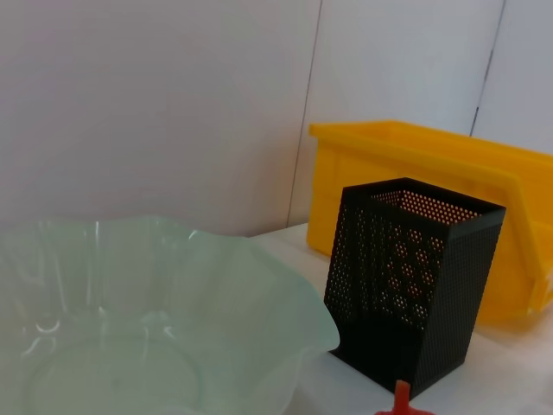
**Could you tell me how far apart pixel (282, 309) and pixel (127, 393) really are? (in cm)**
Roughly 9.4 cm

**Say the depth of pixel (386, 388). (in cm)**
Roughly 31.2 cm

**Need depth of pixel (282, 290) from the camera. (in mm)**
Roughly 316 mm

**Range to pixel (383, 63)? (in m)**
Roughly 0.600 m

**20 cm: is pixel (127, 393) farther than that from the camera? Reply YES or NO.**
YES

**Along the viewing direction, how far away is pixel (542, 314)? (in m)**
Roughly 0.436 m

